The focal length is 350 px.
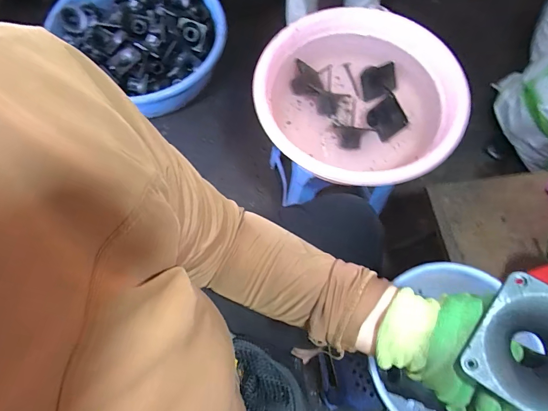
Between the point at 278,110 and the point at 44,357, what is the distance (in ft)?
2.441

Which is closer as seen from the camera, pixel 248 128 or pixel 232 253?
pixel 232 253

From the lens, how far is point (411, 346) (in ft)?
0.945

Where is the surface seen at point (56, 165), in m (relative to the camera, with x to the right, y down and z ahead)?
(-0.096, -0.018, 0.153)

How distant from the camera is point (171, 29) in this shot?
125.4 centimetres

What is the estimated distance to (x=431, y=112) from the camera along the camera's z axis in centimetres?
80.0

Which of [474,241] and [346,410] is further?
[346,410]

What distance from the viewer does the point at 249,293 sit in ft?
1.170

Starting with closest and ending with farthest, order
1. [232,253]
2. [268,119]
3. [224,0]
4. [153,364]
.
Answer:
[153,364] < [232,253] < [268,119] < [224,0]

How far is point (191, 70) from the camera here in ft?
4.108

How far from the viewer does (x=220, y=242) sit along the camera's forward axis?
32.8 cm

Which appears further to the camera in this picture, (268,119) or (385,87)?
(385,87)

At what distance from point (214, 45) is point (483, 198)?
97.3 cm

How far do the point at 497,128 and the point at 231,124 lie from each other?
1017mm

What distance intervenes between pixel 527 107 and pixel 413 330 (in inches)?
48.21

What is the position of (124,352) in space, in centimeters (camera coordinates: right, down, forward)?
(-6.6, 6.5, 15.3)

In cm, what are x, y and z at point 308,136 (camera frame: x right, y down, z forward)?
(7.7, -15.7, 80.3)

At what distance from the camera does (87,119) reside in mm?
168

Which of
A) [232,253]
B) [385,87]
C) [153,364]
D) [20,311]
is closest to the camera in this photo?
[20,311]

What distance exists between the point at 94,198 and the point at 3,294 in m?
0.055

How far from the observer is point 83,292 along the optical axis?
148 millimetres

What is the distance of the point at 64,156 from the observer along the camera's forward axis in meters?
0.156

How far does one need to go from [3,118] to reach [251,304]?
0.904 ft
